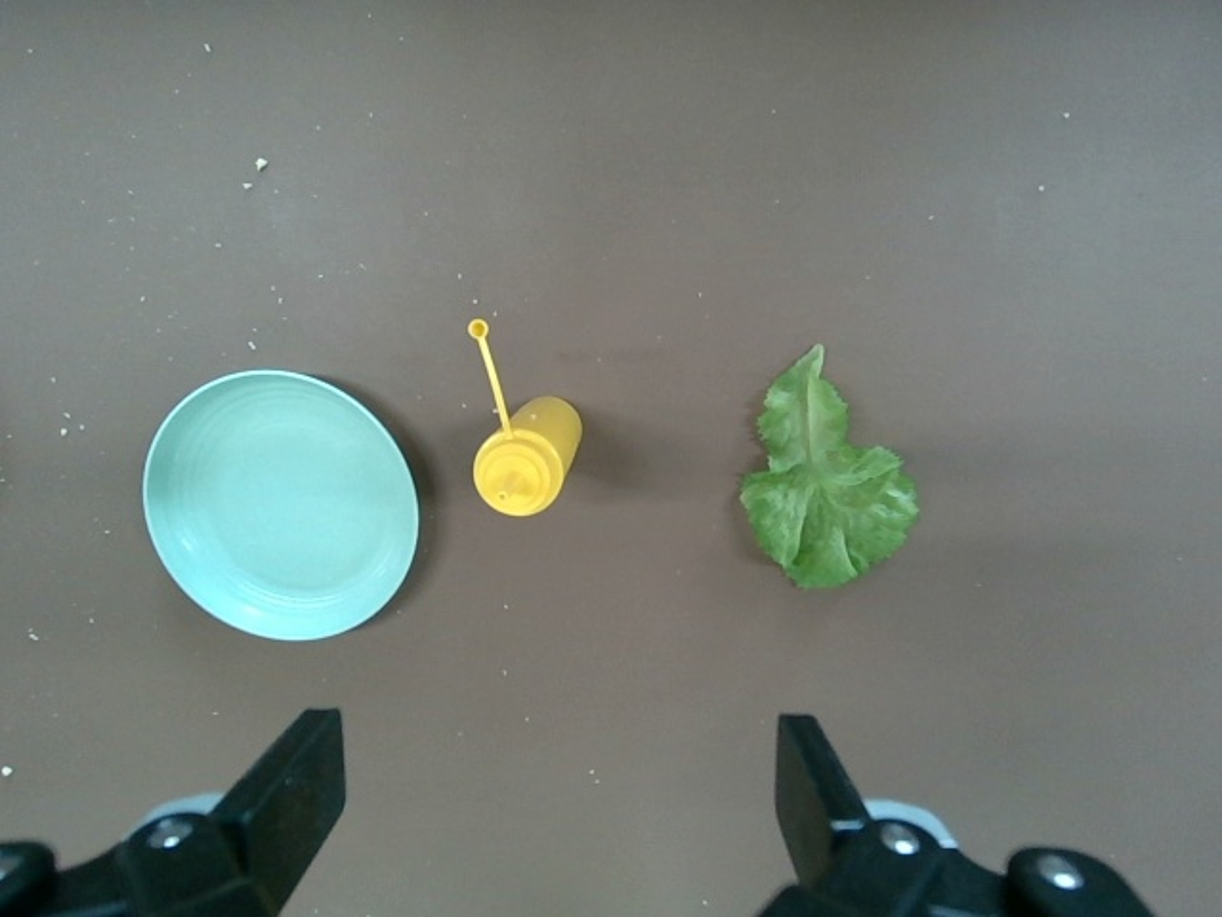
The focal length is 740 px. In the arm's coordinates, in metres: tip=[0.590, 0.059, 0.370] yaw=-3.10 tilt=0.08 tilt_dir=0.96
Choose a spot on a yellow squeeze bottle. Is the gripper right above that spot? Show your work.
Yellow squeeze bottle: at (524, 463)
Where the gripper would land: (620, 453)
Error right in the image ≈ -0.044 m
Error up in the image ≈ 0.021 m
Image right, in the arm's axes = (cos(yaw), sin(yaw)) = (cos(-3.10), sin(-3.10)) = (-0.999, -0.042)
Image up, in the arm's axes = (-sin(yaw), cos(yaw)) = (0.042, -0.999)
Move = error right * image right + error up * image up = -0.044 * (-0.999, -0.042) + 0.021 * (0.042, -0.999) = (0.045, -0.019) m
Goal = tip + move = (0.590, 0.059) + (0.045, -0.019) = (0.635, 0.040) m
Length of the move = sqrt(0.045^2 + (-0.019)^2) = 0.049 m
Lined up (within 0.02 m)? 0.049 >= 0.02, so no
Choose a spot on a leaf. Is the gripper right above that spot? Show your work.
Leaf: at (833, 511)
Where the gripper would land: (620, 453)
Error right in the image ≈ 0.151 m
Error up in the image ≈ -0.041 m
Image right, in the arm's axes = (cos(yaw), sin(yaw)) = (cos(-3.10), sin(-3.10)) = (-0.999, -0.042)
Image up, in the arm's axes = (-sin(yaw), cos(yaw)) = (0.042, -0.999)
Move = error right * image right + error up * image up = 0.151 * (-0.999, -0.042) + (-0.041) * (0.042, -0.999) = (-0.153, 0.035) m
Goal = tip + move = (0.590, 0.059) + (-0.153, 0.035) = (0.437, 0.094) m
Length of the move = sqrt((-0.153)^2 + 0.035^2) = 0.157 m
Lined up (within 0.02 m)? 0.157 >= 0.02, so no
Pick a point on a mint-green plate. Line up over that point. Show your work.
Mint-green plate: at (281, 514)
Where the gripper would land: (620, 453)
Error right in the image ≈ -0.250 m
Error up in the image ≈ -0.045 m
Image right, in the arm's axes = (cos(yaw), sin(yaw)) = (cos(-3.10), sin(-3.10)) = (-0.999, -0.042)
Image up, in the arm's axes = (-sin(yaw), cos(yaw)) = (0.042, -0.999)
Move = error right * image right + error up * image up = -0.250 * (-0.999, -0.042) + (-0.045) * (0.042, -0.999) = (0.248, 0.055) m
Goal = tip + move = (0.590, 0.059) + (0.248, 0.055) = (0.838, 0.114) m
Length of the move = sqrt(0.248^2 + 0.055^2) = 0.254 m
Lined up before moving (within 0.02 m)? 0.254 >= 0.02, so no
